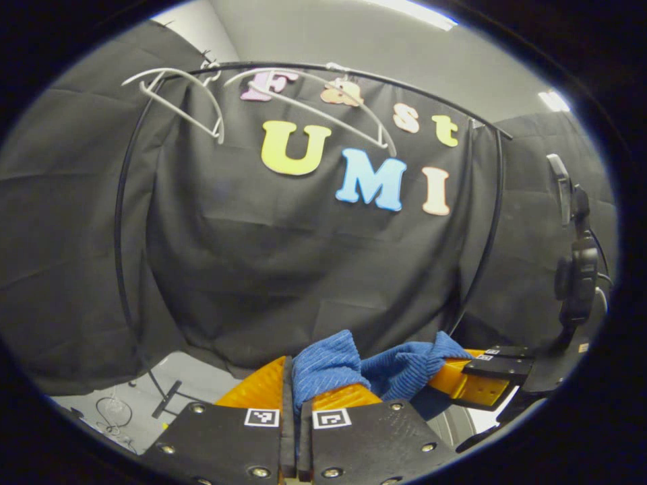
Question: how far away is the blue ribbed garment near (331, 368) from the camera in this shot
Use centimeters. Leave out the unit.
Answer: 10.7

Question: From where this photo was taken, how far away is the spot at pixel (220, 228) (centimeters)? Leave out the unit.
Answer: 83.6

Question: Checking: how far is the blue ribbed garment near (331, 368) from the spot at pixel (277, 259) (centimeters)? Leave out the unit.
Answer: 80.0

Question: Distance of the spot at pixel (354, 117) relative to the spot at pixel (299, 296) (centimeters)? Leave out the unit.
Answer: 102.9

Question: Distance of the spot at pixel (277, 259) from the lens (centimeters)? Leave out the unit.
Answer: 88.2

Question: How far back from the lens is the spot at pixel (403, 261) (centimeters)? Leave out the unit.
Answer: 93.6

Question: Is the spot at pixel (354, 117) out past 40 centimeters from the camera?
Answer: yes

